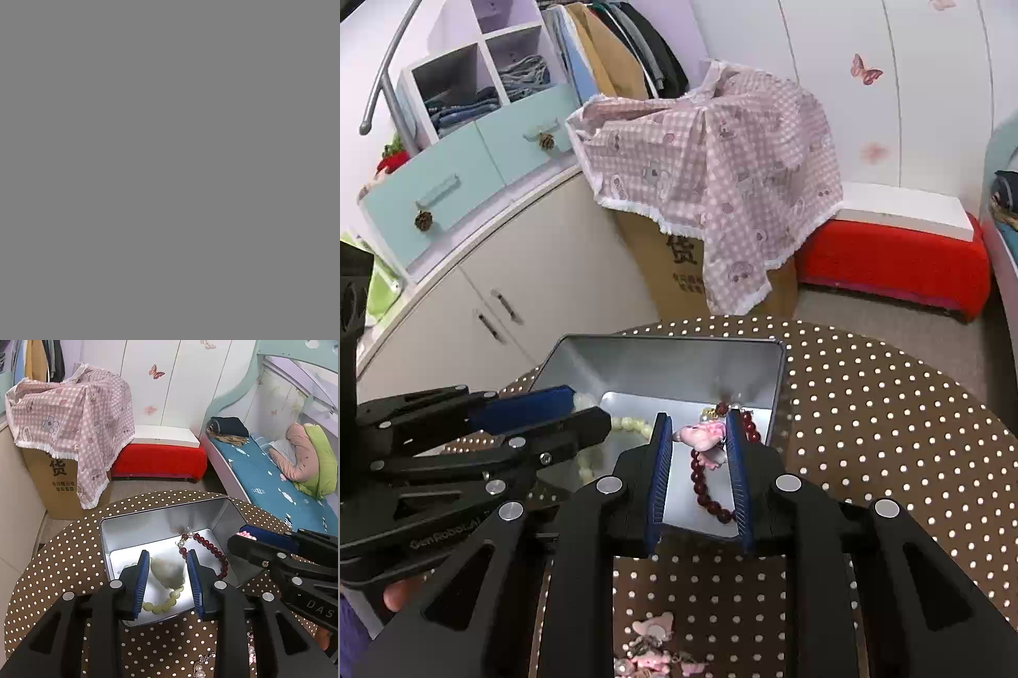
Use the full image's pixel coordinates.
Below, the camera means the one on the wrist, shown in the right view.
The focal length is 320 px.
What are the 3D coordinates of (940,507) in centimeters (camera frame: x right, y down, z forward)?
(14.0, 9.0, 11.3)

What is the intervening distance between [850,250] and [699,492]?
109.9 centimetres

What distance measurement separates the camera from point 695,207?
2.295ft

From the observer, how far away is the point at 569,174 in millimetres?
822

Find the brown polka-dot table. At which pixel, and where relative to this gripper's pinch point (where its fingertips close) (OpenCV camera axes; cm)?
(885, 444), offset (11.1, 2.1, 2.5)

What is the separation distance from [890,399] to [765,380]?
8.8 cm

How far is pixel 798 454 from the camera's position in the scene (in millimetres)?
170

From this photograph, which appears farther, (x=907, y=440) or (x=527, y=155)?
(x=527, y=155)

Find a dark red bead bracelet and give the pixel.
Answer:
(707, 485)

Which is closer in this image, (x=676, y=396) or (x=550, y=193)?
(x=676, y=396)

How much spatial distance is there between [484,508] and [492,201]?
92.9cm

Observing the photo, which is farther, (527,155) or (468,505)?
(527,155)

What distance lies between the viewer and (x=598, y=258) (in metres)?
0.976

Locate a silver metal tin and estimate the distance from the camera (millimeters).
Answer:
(665,360), 187 millimeters

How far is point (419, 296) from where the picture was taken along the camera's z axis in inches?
22.25

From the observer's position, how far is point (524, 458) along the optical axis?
3.94 inches

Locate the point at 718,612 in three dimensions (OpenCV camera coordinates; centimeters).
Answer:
(1.8, 13.9, 12.0)

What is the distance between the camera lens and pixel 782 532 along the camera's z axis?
0.062 meters

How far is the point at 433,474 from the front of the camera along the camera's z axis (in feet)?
0.255

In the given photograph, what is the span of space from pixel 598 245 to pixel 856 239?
86.2cm
